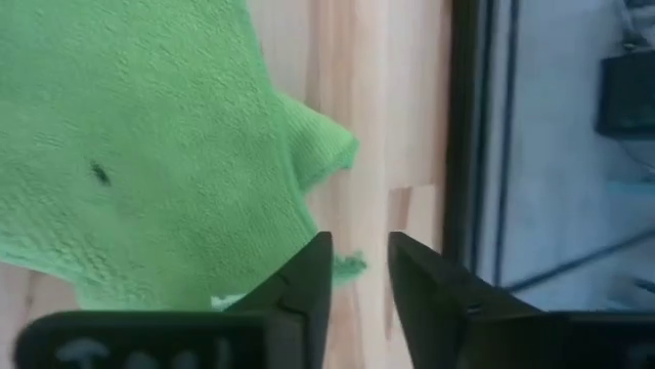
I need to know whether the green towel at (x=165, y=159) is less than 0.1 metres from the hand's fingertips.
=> Yes
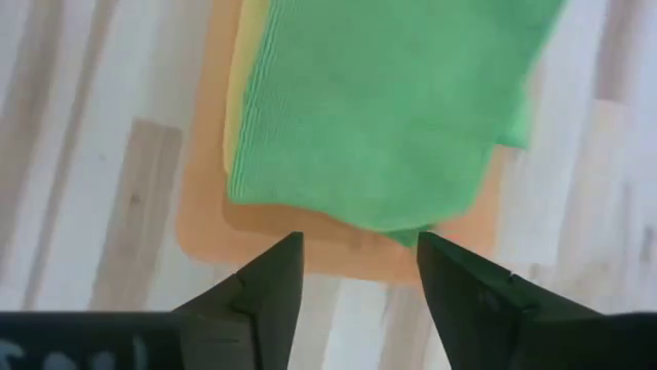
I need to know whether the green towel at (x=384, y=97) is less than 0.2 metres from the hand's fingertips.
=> Yes
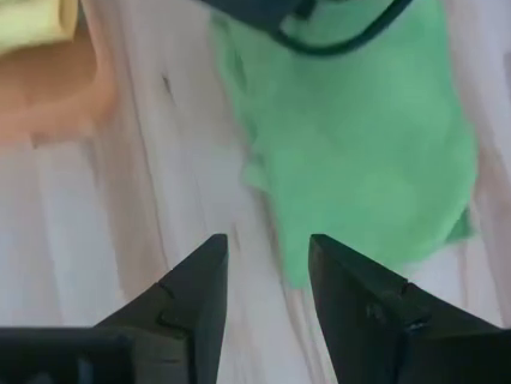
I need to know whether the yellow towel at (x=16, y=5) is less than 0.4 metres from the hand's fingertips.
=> Yes
